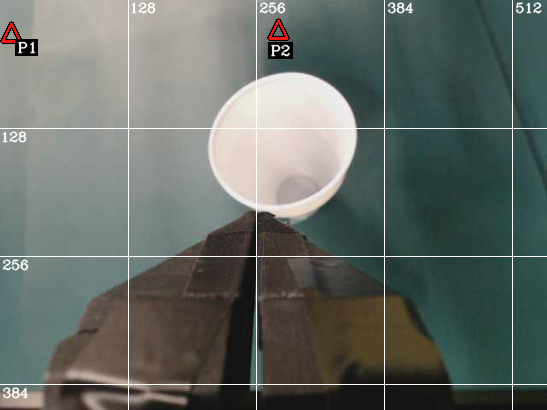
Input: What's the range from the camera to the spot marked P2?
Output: 15.6 inches.
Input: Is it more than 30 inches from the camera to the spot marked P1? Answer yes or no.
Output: No.
